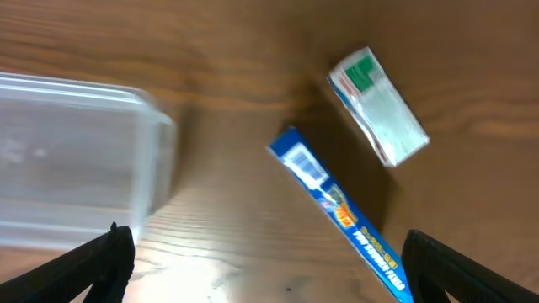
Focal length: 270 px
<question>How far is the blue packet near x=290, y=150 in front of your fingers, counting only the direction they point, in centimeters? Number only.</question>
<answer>12.2</answer>
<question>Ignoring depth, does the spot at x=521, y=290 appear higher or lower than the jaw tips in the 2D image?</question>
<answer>lower</answer>
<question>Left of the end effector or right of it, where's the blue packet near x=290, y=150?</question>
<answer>right</answer>
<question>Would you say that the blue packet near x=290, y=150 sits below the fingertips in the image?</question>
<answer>no</answer>
